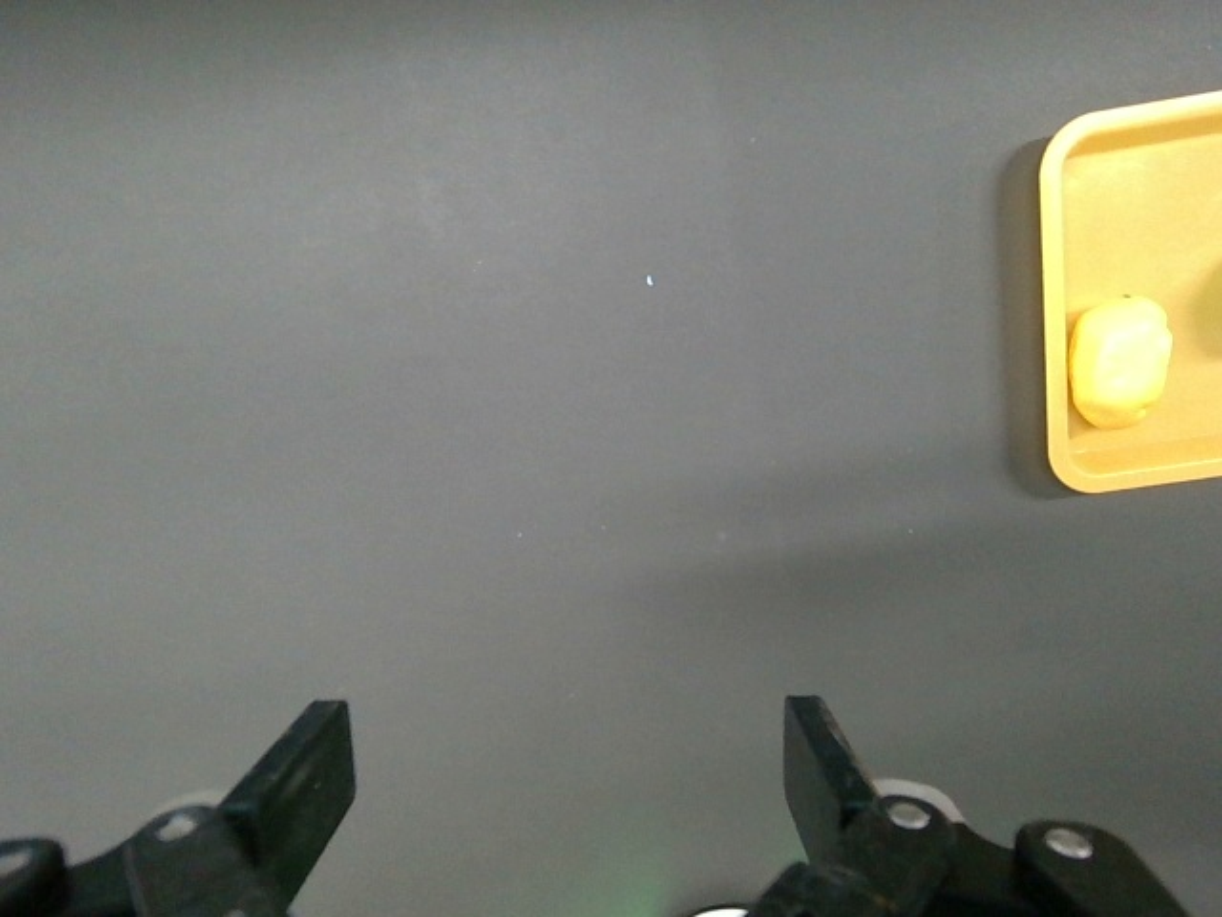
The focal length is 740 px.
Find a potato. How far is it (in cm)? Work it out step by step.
Pixel: (1121, 365)
Edges: (1120, 298), (1120, 426)
Apparent size = 426 − 298 = 128 px
Real size ≈ 8.9 cm
Depth = focal length × real size / apparent size = 740 × 8.9 / 128 = 51.5 cm
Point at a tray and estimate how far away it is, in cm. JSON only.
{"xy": [1146, 213], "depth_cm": 52.0}
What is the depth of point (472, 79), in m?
0.516
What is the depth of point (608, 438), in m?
0.567
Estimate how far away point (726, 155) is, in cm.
52.2
